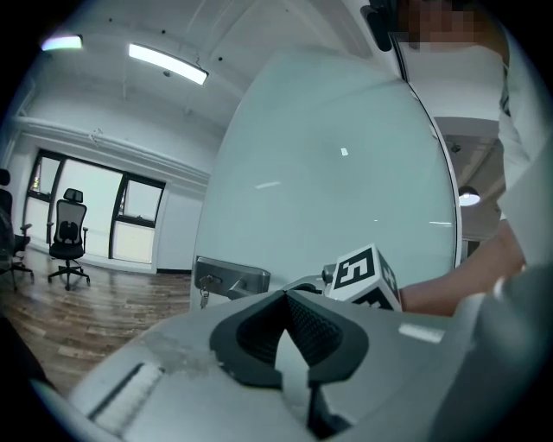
Prompt: What's the distance between pixel column 164, row 177 and pixel column 190, row 224, in centimetres? A rough figure will do. Reply in plain English.
Response: I get 108 centimetres.

Prompt: For pixel column 226, row 125 and pixel column 164, row 177, whose distance to the camera is larger? Reply in plain English.
Response: The more distant is pixel column 226, row 125.

Prompt: What's the distance from my viewpoint to pixel column 193, row 133, in centimetres? A rough figure will do. Reply in plain English.
Response: 207 centimetres from the camera.

Prompt: Estimate the distance between the camera and pixel column 190, row 224. Answer in centimetres. A rough figure will do. Reply in plain English.
Response: Its depth is about 239 centimetres.

Prompt: What's the distance to pixel column 183, row 161 from the camera position, in centimetres? A rough figure will do. Reply in plain English.
Response: It's 181 centimetres away.

